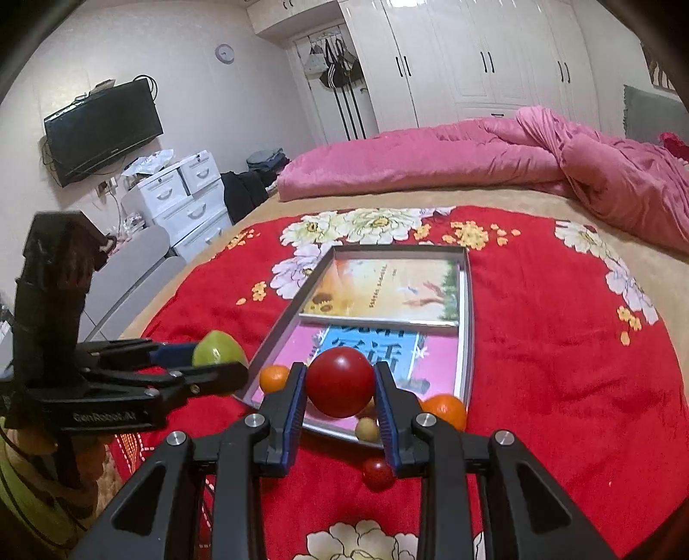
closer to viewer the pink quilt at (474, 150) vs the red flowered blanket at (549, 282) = red flowered blanket
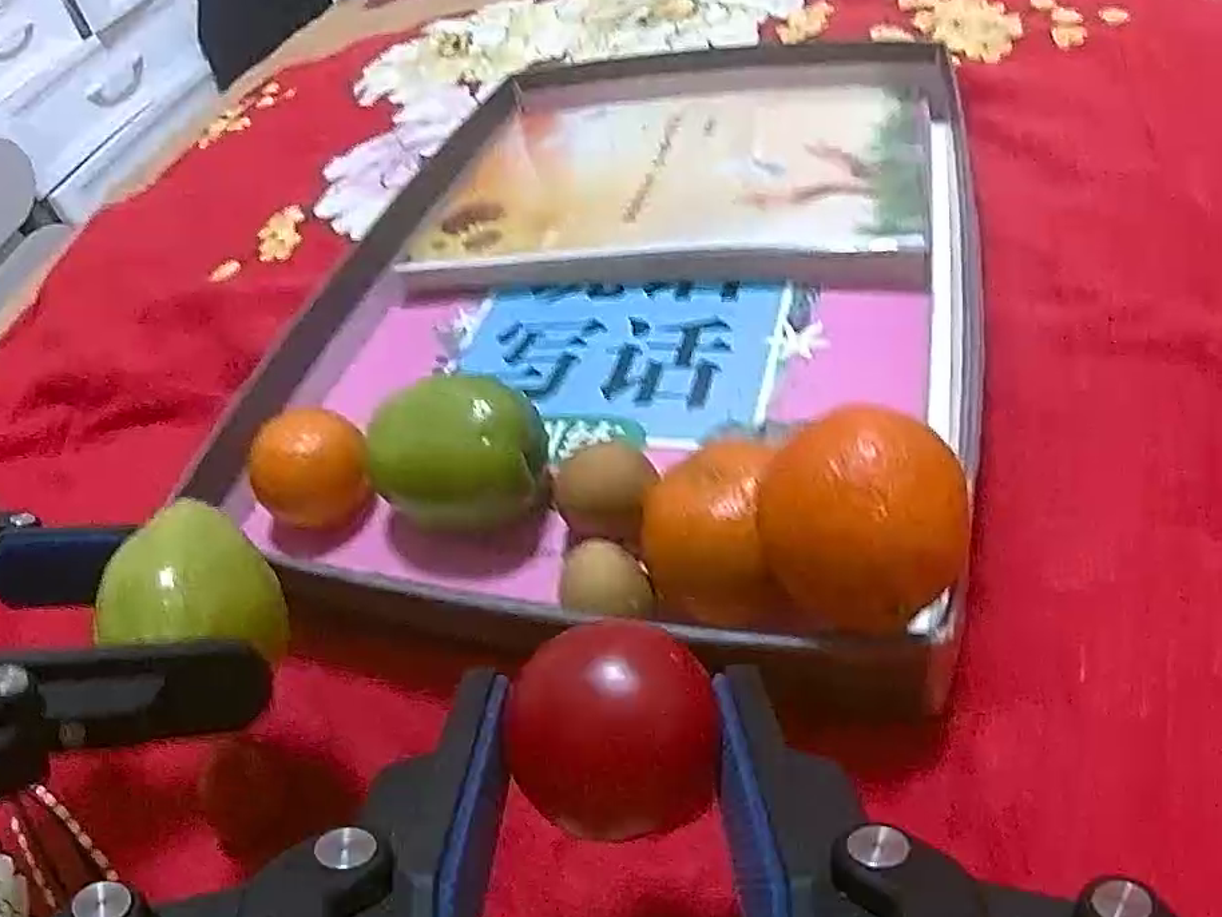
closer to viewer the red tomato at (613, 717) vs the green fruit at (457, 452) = red tomato
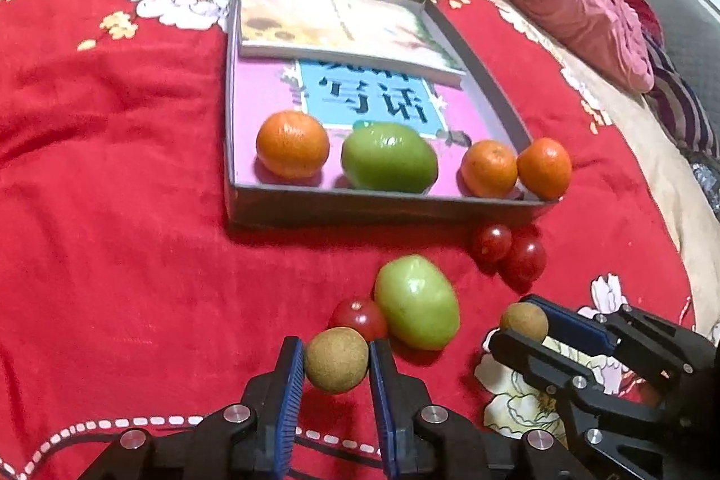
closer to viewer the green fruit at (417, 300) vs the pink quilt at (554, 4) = green fruit
